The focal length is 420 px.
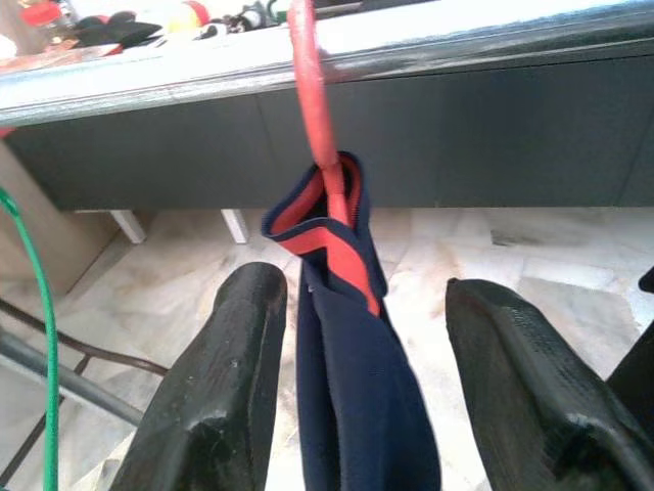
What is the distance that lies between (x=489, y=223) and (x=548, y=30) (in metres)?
1.067

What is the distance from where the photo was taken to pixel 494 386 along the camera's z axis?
0.074m

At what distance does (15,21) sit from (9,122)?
1090 millimetres

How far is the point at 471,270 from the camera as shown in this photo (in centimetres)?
101.7

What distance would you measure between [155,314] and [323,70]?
105.4cm

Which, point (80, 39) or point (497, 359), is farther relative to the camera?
point (80, 39)

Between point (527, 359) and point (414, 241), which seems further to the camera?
point (414, 241)

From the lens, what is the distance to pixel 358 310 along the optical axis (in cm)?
13.0

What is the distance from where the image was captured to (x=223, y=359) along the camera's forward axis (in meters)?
0.063

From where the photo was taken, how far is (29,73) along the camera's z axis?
0.173 metres

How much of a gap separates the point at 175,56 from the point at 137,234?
4.033 ft

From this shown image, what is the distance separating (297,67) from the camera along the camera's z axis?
0.129 metres

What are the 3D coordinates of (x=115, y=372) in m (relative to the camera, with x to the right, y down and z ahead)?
(-0.498, 0.295, 0.961)

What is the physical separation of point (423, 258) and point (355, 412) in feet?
3.202

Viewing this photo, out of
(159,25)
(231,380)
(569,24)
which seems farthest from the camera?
(159,25)

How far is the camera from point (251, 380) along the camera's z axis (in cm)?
6.3

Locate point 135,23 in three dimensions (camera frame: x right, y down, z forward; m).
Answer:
(-0.440, -0.504, 0.930)

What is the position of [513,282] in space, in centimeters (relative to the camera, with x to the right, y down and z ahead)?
(43.1, 8.6, 97.0)

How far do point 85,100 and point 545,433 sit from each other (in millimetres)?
195

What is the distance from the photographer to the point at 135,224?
1.249 metres

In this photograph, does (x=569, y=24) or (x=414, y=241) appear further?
(x=414, y=241)

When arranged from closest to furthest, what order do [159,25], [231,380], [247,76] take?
[231,380] < [247,76] < [159,25]

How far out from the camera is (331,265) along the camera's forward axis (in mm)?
133
